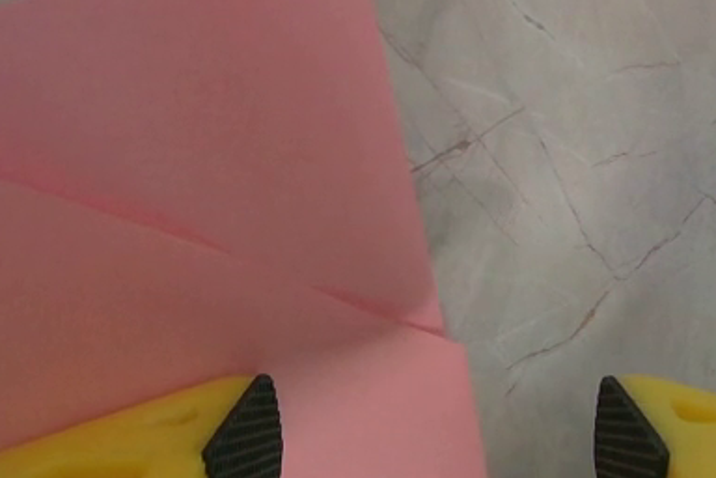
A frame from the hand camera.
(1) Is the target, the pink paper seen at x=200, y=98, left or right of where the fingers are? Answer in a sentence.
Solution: From the hand's current position, the pink paper seen at x=200, y=98 is to the left.
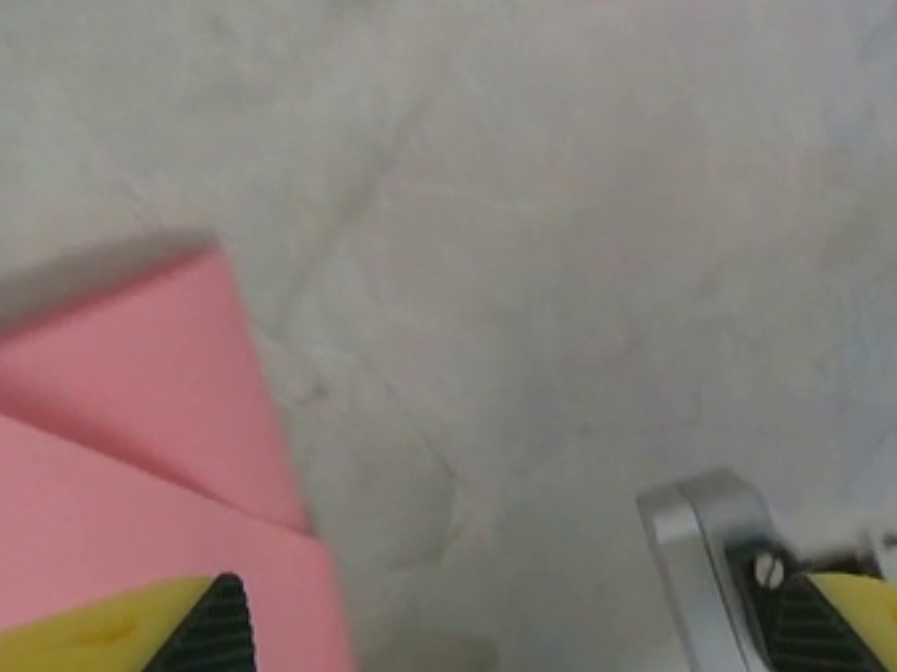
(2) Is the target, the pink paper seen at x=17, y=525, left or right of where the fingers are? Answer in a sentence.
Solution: From the hand's current position, the pink paper seen at x=17, y=525 is to the left.
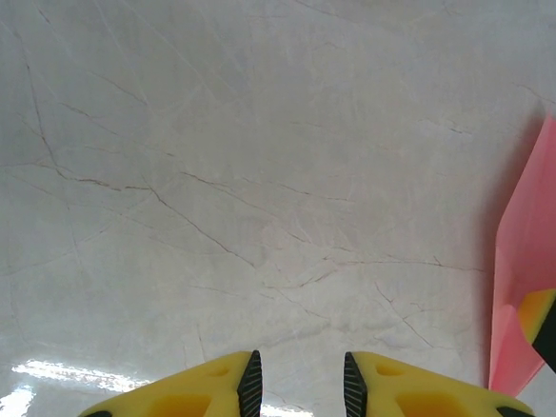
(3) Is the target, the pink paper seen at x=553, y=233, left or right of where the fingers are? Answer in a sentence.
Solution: From the hand's current position, the pink paper is to the right.
